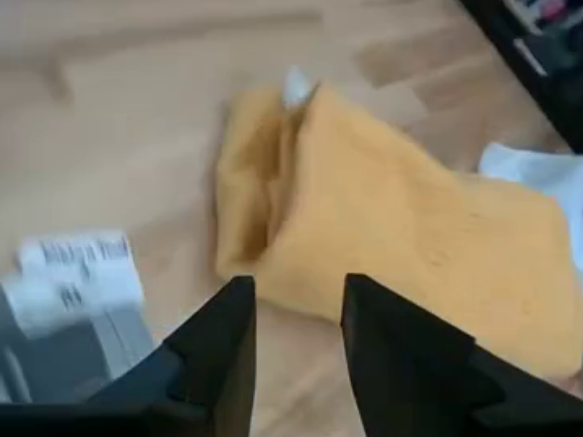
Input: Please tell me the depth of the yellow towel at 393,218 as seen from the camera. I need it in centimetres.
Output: about 30 centimetres
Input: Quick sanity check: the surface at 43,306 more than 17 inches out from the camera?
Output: no
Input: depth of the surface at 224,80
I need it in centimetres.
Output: about 33 centimetres
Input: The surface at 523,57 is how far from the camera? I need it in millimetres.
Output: about 617 millimetres
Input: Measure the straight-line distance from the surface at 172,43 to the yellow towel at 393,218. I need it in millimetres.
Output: about 171 millimetres
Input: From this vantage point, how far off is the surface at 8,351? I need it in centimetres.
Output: about 19 centimetres
